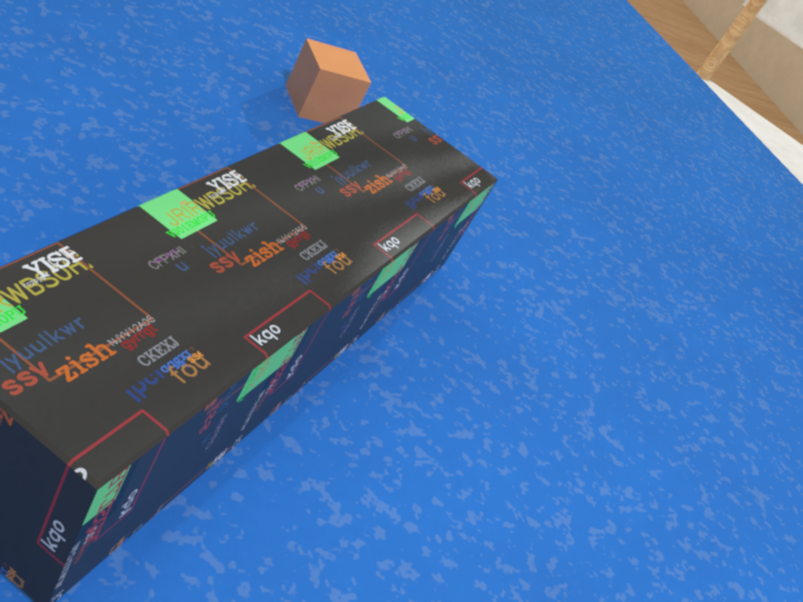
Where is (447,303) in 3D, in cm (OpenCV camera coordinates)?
(1.6, 0.1, 32.8)

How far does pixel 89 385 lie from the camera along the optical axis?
0.579 feet

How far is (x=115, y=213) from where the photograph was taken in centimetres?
28.2

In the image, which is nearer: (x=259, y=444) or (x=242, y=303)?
(x=242, y=303)

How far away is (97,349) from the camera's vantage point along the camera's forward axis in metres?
0.184

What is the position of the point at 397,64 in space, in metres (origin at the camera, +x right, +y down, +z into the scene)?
(-0.002, -0.116, 0.461)

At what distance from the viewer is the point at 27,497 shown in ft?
0.564

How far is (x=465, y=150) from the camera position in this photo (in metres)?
0.425

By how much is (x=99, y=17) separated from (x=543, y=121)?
23.1 cm

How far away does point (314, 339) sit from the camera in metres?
0.233

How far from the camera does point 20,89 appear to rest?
1.004 feet

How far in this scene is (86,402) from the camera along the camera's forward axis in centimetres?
17.3

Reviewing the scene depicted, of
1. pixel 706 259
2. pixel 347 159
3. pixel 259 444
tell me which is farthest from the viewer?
pixel 706 259

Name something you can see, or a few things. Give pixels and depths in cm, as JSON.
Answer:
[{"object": "cube", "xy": [326, 82], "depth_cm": 37.0}]

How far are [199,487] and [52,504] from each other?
56mm

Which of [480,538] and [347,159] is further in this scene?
[347,159]

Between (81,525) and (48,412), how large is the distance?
2.1 cm

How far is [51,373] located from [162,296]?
35 millimetres
